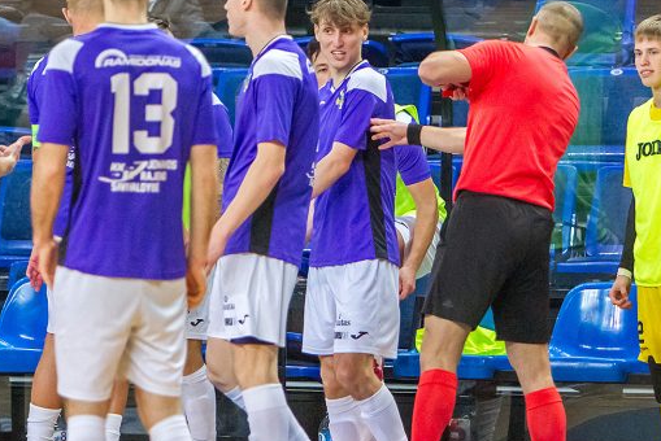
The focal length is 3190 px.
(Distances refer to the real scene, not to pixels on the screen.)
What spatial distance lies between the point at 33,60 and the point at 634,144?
3029mm

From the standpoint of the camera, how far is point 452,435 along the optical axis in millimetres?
15321

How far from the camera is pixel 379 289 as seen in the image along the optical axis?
12932 millimetres

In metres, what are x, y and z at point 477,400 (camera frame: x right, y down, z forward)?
(0.71, 0.86, 15.34)

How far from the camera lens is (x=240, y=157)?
11.2 m

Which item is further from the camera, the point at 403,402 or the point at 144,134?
the point at 403,402

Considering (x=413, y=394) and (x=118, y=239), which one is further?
(x=413, y=394)

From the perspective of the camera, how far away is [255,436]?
1067 cm

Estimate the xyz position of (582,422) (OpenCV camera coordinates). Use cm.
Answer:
(120, 97, 1525)

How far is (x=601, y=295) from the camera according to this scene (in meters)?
15.4

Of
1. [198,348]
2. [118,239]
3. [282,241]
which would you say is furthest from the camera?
[198,348]

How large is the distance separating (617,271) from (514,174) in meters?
2.99

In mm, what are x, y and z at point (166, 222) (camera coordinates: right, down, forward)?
(-454, 5, 8843)

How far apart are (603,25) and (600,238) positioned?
1.07 m

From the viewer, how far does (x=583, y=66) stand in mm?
15161

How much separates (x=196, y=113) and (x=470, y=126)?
11.6 ft

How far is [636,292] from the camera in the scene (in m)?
15.5

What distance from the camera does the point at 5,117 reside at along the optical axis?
15713 mm

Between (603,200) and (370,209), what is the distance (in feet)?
8.73

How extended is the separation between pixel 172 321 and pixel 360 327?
4.03m

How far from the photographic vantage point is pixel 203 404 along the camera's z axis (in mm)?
13919

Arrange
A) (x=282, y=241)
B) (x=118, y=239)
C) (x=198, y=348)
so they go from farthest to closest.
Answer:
(x=198, y=348) > (x=282, y=241) > (x=118, y=239)
